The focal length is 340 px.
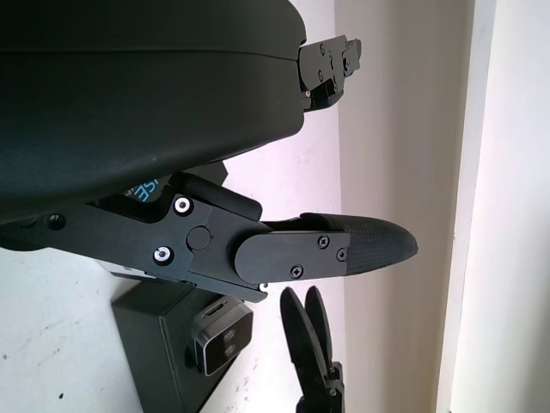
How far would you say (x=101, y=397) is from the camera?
159 mm

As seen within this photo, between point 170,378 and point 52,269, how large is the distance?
73mm

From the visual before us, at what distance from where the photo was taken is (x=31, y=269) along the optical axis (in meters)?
0.130

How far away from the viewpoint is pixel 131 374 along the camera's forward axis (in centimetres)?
17.2

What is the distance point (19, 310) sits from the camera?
12.7cm

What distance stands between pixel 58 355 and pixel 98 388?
1.16 inches

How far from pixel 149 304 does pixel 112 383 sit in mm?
47

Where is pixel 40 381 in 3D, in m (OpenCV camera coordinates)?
(-0.094, 0.071, 0.135)

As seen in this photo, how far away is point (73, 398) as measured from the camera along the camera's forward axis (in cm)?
14.7

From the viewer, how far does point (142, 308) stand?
0.154m

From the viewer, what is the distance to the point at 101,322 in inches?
6.18

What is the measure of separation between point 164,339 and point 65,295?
4.6 cm

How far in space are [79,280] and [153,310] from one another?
0.034 metres

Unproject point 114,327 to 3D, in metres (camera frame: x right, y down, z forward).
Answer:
(-0.078, 0.060, 0.163)

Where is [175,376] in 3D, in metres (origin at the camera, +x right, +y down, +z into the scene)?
(-0.047, 0.082, 0.159)

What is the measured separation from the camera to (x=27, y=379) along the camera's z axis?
0.131m

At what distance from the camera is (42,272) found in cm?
13.4

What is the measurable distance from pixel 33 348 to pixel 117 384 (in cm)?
5.0
